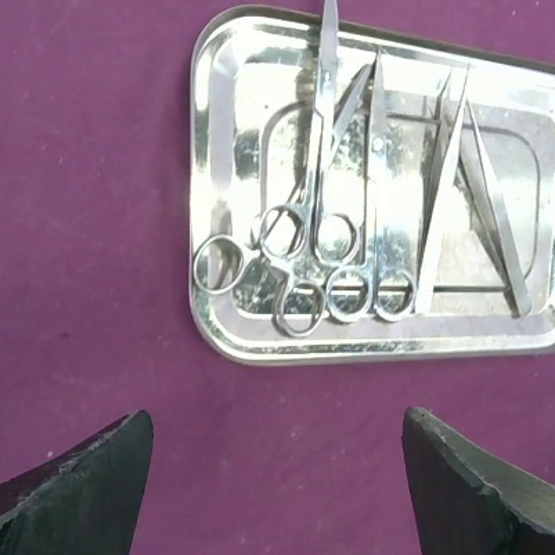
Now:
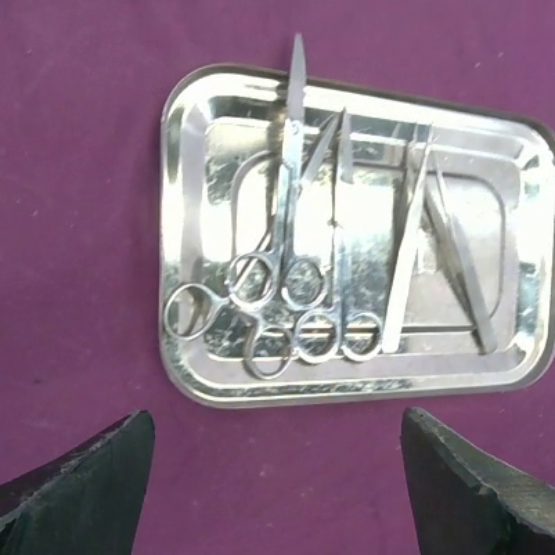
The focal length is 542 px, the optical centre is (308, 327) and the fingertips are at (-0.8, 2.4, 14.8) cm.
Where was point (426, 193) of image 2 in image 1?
[460, 148]
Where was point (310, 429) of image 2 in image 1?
[342, 389]
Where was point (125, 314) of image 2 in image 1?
[154, 267]
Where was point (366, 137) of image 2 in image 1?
[399, 87]
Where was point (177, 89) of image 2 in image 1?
[206, 31]
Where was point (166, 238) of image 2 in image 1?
[195, 188]
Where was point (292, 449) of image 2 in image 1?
[323, 409]
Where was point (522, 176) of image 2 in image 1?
out of view
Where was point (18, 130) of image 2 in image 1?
[43, 73]
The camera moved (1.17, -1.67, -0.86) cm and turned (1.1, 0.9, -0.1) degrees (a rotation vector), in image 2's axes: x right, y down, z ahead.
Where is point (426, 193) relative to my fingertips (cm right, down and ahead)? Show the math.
In image 1: (460, 148)
Lens distortion: small
With the camera's turn undone = (460, 148) rotated by (-1.1, -0.9, 0.1) degrees = (450, 160)
Parallax in y = 160 - 193 = -33 px
Pixels from centre = 160 - 327 = -167 px
Depth = (focal length * move down - pixels from centre * move ahead) / parallax = (542 * (-1.67) - (-167) * (-0.86)) / (-33) = (-905.14 - 143.62) / (-33) = -1048.76 / (-33) = 31.8 cm
Right of the camera = (x - centre x) * depth / focal length = (426 - 308) * 31.8 / 542 = 6.9 cm
Down from the camera = (y - centre y) * depth / focal length = (193 - 327) * 31.8 / 542 = -7.9 cm
From the fingertips = (right, down, depth) - fingertips = (6.9, -7.9, 31.8) - (-0.8, 2.4, 14.8) = (7.7, -10.3, 17.0) cm
Would closing now pinch that exact spot? no
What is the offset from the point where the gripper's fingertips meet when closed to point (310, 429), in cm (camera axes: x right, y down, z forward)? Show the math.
In image 1: (342, 389)
Lens distortion: small
With the camera's turn undone = (342, 389) rotated by (-1.1, -0.9, 0.1) degrees = (333, 400)
Parallax in y = 400 - 429 = -29 px
Pixels from centre = 400 - 327 = 73 px
Depth = (focal length * move down - pixels from centre * move ahead) / parallax = (542 * (-1.67) - 73 * (-0.86)) / (-29) = (-905.14 - (-62.78)) / (-29) = -842.36 / (-29) = 29.0 cm
Right of the camera = (x - centre x) * depth / focal length = (310 - 308) * 29.0 / 542 = 0.1 cm
Down from the camera = (y - centre y) * depth / focal length = (429 - 327) * 29.0 / 542 = 5.5 cm
From the fingertips = (right, down, depth) - fingertips = (0.1, 5.5, 29.0) - (-0.8, 2.4, 14.8) = (0.9, 3.1, 14.2) cm
Would closing now pinch that exact spot? no
